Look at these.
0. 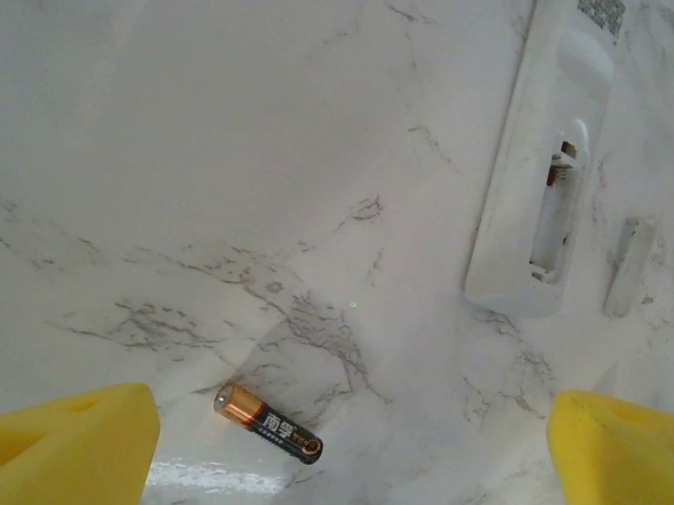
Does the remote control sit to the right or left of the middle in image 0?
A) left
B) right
B) right
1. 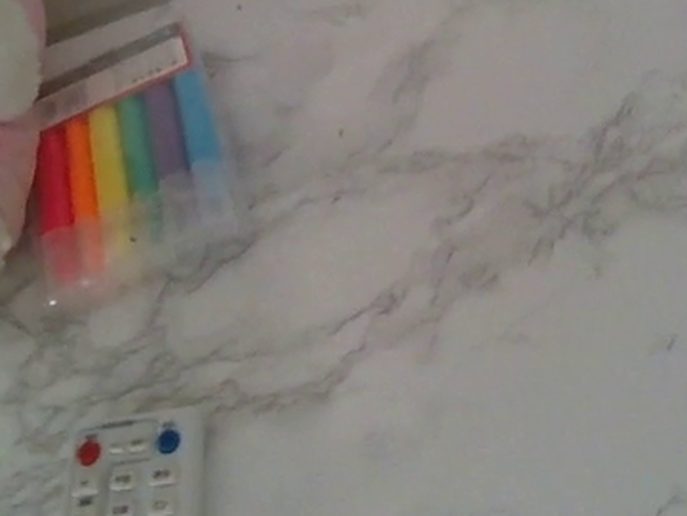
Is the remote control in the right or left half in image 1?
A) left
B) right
A) left
